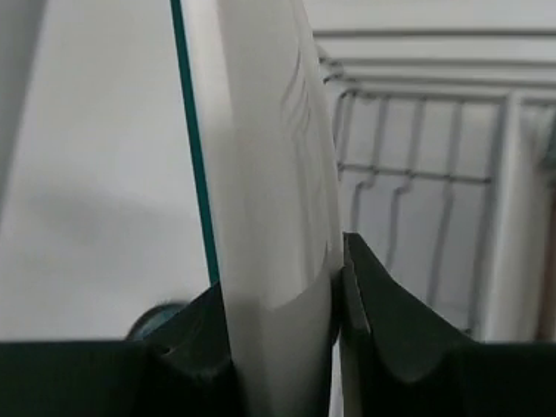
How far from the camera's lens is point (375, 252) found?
470 millimetres

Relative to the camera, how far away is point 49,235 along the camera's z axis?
689mm

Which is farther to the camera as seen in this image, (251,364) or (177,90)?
(177,90)

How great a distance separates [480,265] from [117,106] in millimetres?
421

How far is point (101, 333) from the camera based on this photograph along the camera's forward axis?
619mm

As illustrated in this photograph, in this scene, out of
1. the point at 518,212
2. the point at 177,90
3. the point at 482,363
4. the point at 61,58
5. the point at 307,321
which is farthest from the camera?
the point at 61,58

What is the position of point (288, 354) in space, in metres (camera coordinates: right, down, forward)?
(0.002, 0.021, 0.085)

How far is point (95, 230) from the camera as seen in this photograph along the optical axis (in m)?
0.648

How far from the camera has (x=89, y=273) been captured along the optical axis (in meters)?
0.649

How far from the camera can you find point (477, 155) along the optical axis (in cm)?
42.7

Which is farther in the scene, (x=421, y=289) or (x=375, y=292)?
(x=421, y=289)

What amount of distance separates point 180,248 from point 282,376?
50.9 centimetres

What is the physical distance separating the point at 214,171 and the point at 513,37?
40.6 centimetres

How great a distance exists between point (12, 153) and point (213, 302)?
770 millimetres

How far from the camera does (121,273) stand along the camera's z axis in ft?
2.043

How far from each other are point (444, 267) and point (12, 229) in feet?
1.751

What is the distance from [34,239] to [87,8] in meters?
0.279

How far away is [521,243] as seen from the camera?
1.336 ft

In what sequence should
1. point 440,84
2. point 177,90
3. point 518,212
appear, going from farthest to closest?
point 177,90, point 440,84, point 518,212

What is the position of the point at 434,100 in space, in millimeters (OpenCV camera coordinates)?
(124, -85, 447)

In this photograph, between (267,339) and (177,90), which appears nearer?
(267,339)

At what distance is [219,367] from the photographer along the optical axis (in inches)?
2.69

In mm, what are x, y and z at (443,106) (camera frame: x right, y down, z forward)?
(130, -80, 443)
